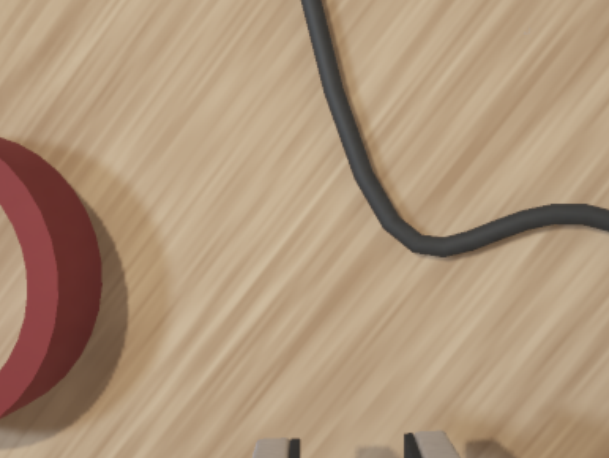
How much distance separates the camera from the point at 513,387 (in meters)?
0.16

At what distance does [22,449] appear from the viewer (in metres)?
0.19

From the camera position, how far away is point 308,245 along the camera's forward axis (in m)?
0.17

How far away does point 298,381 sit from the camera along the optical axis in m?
0.17

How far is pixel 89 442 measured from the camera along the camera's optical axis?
7.21 inches

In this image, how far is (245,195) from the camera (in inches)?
6.81

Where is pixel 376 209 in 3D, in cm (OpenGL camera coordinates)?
(2.2, 0.6, -16.2)

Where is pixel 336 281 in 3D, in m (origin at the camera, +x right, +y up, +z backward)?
(0.010, -0.016, -0.170)

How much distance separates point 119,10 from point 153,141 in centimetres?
4.3

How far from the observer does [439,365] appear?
0.17m

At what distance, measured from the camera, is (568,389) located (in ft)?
0.53

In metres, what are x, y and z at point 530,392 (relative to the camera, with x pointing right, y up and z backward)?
(0.068, -0.049, -0.162)

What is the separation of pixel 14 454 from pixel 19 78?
0.12m

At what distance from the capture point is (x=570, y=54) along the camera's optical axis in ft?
0.52
